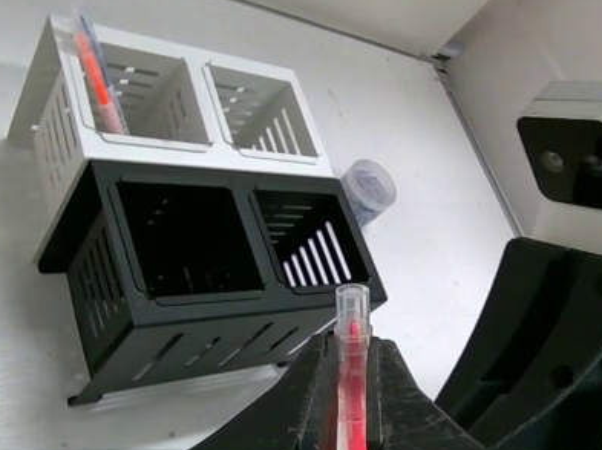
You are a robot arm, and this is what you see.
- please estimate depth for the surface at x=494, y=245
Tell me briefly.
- 79.4 centimetres or so.
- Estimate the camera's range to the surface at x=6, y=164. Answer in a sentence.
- It's about 47.9 centimetres away.
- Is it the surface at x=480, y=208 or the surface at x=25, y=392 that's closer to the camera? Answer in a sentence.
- The surface at x=25, y=392 is nearer the lens.
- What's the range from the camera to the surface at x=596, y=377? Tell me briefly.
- Roughly 17.8 centimetres from the viewpoint.
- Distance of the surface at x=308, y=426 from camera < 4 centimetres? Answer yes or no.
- No.
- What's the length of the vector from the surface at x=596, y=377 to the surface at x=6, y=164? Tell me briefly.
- Close to 44.2 centimetres.
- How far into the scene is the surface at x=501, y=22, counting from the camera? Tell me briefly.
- 97.3 centimetres, roughly.
